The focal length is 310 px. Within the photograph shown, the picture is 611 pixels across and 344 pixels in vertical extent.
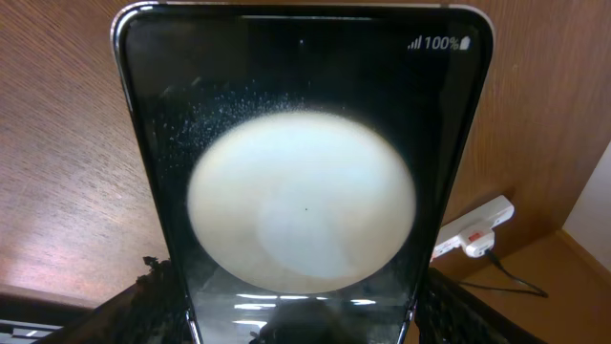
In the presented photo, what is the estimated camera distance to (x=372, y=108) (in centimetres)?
6.5

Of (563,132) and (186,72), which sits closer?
(186,72)

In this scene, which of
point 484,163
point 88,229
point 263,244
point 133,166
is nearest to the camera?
point 263,244

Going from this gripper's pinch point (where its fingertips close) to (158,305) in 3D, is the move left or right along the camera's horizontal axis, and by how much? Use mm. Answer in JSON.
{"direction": "left", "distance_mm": 38}

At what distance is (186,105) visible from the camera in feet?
0.211

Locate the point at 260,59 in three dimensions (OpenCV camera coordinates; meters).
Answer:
(-0.009, -0.022, 0.061)

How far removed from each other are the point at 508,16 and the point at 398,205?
0.892ft

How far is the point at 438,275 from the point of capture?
8.8 centimetres

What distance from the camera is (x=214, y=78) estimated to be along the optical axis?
6.2 cm

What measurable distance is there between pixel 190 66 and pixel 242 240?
44 mm

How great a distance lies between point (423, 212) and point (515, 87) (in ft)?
1.087

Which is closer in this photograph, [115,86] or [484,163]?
[115,86]

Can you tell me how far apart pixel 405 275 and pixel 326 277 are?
0.074 feet

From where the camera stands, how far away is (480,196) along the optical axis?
0.492 meters

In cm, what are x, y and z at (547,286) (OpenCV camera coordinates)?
(60.2, 28.3, 76.5)

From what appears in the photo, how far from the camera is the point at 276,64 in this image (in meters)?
0.061

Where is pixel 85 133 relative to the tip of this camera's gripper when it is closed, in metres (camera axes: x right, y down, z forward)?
(-0.151, -0.061, 0.117)

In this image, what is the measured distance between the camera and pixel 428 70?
61mm

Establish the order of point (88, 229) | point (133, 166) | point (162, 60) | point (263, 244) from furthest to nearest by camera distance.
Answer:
point (88, 229) > point (133, 166) > point (263, 244) > point (162, 60)

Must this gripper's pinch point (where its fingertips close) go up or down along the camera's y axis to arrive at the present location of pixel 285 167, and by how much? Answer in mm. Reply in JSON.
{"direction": "up", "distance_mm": 35}

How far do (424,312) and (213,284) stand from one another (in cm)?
6.3

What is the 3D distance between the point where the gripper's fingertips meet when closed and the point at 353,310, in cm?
1.8

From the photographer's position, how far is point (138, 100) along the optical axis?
0.064 meters

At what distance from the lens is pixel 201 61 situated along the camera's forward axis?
6.1 centimetres

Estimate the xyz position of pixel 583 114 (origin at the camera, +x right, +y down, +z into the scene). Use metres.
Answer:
(0.373, -0.079, 0.413)

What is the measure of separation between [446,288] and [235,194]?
0.196 ft
